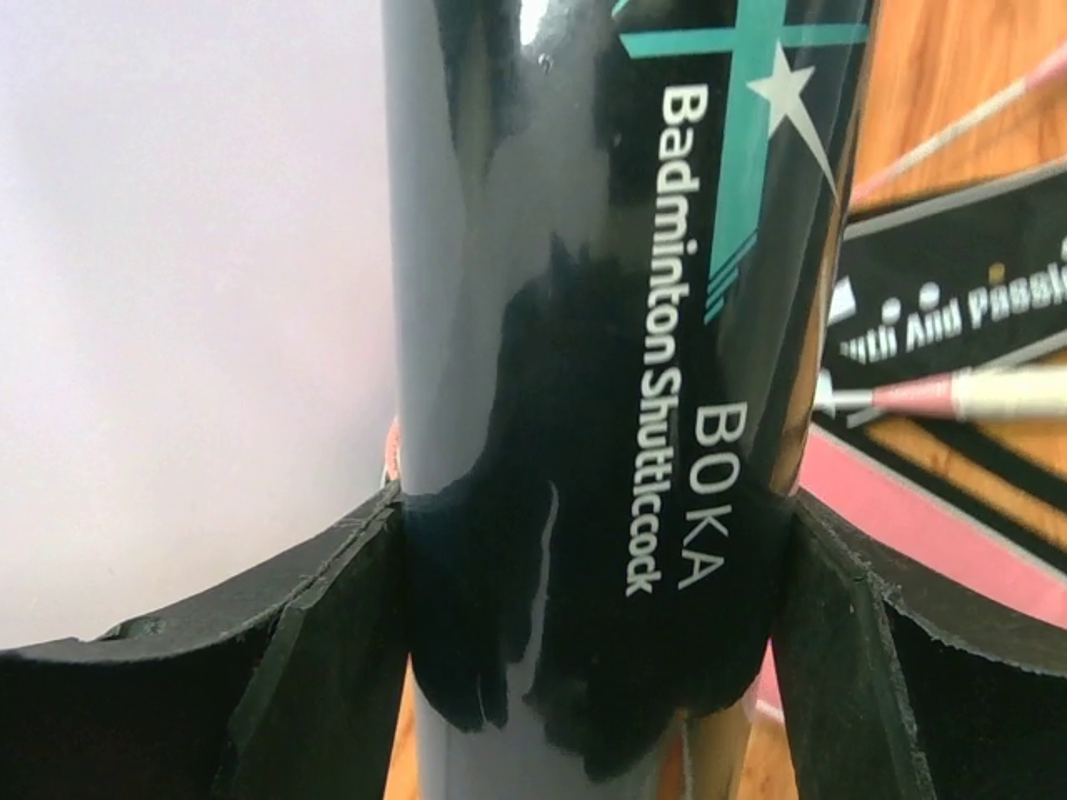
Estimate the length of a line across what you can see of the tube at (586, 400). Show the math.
Physical span ≈ 6.3 cm
Endpoints: (399, 400), (811, 400)
Apparent span = 811 - 399 = 412 px
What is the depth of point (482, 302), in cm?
9.5
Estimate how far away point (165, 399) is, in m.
0.59
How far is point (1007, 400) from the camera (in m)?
0.37
